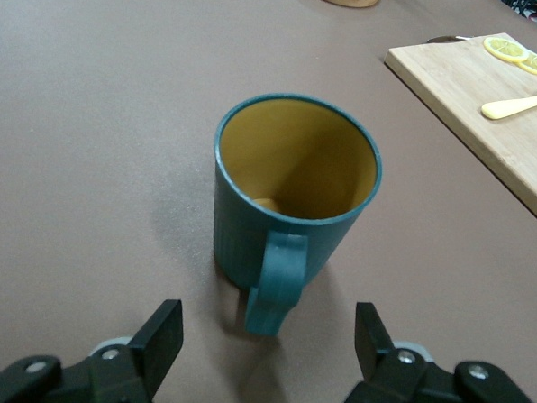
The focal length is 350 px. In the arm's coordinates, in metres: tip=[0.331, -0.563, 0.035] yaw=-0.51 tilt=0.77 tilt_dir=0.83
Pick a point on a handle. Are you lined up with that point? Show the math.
Handle: at (275, 297)
Spot straight below the gripper: (269, 325)
Gap right in the picture ≈ -0.002 m
Gap up in the picture ≈ 0.002 m
Picture right, in the arm's axes = (cos(yaw), sin(yaw)) = (cos(-0.51), sin(-0.51)) = (0.873, -0.488)
Picture up, in the arm's axes = (-sin(yaw), cos(yaw)) = (0.488, 0.873)
Move = gap right · picture right + gap up · picture up = -0.002 · (0.873, -0.488) + 0.002 · (0.488, 0.873) = (-0.001, 0.003) m
New position = tip + move = (0.331, -0.563) + (-0.001, 0.003) = (0.330, -0.560) m
Distance to move = √((-0.001)² + 0.003²) = 0.003 m
Lined up (within 0.02 m)? 0.003 < 0.02, so yes
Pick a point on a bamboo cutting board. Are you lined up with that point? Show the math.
Bamboo cutting board: at (527, 148)
Spot straight below the gripper: (269, 325)
Gap right in the picture ≈ 0.263 m
Gap up in the picture ≈ 0.193 m
Picture right, in the arm's axes = (cos(yaw), sin(yaw)) = (cos(-0.51), sin(-0.51)) = (0.873, -0.488)
Picture up, in the arm's axes = (-sin(yaw), cos(yaw)) = (0.488, 0.873)
Move = gap right · picture right + gap up · picture up = 0.263 · (0.873, -0.488) + 0.193 · (0.488, 0.873) = (0.324, 0.040) m
New position = tip + move = (0.331, -0.563) + (0.324, 0.040) = (0.655, -0.523) m
Distance to move = √(0.324² + 0.040²) = 0.326 m
Lined up (within 0.02 m)? 0.326 ≥ 0.02, so no
